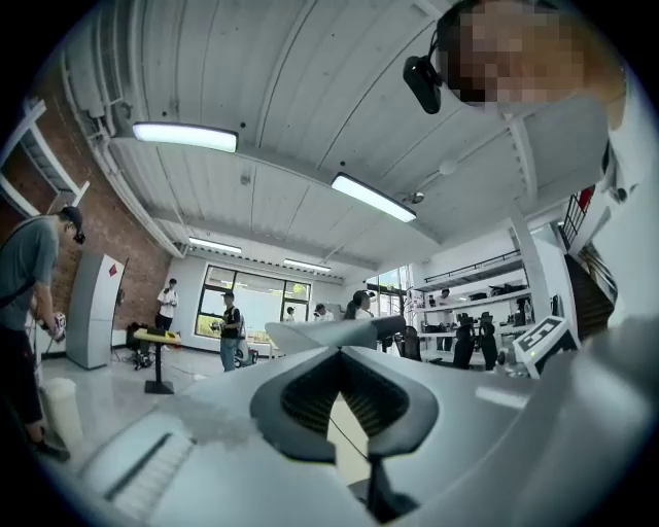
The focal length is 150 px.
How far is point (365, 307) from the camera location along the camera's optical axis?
1.77 m

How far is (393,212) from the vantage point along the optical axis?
1.68m

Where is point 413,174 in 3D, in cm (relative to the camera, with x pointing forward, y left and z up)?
(150.8, -92.7, 104.0)

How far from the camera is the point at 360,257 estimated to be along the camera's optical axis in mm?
3756

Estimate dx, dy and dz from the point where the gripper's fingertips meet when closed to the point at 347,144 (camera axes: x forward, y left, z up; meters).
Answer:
(1.167, -0.141, 1.223)

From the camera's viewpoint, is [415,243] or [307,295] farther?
[307,295]

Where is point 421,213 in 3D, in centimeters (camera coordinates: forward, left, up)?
(212.0, -136.6, 79.3)

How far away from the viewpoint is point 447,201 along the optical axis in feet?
5.92

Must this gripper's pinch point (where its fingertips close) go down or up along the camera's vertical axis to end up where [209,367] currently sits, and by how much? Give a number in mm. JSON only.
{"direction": "down", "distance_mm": 1884}

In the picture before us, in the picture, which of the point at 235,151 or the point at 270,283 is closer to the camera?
the point at 235,151

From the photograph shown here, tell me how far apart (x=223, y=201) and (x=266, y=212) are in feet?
2.28

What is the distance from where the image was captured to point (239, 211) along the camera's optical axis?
226.4 centimetres

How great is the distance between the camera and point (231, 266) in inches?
160.26

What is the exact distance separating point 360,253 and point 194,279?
450.6cm

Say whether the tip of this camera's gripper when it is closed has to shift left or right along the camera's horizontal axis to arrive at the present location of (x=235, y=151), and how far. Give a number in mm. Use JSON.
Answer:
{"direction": "left", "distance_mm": 819}

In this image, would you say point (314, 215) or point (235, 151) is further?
point (314, 215)

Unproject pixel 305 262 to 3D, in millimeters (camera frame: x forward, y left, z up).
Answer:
(3340, 581, 53)

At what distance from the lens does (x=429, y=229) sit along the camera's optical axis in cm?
245.1

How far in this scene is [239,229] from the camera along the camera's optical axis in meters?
2.70

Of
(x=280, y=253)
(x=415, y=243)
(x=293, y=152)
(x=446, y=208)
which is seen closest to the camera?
(x=293, y=152)

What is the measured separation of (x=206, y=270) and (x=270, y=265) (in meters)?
1.87

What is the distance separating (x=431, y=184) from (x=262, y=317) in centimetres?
477.2

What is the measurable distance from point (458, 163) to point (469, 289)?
5.04 m

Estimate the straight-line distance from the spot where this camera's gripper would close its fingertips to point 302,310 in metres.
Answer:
4.84

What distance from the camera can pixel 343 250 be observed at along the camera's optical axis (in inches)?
135.47

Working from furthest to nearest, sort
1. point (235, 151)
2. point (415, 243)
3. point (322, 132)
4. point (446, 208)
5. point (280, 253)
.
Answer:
point (280, 253), point (415, 243), point (446, 208), point (322, 132), point (235, 151)

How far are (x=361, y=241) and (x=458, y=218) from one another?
178.2 cm
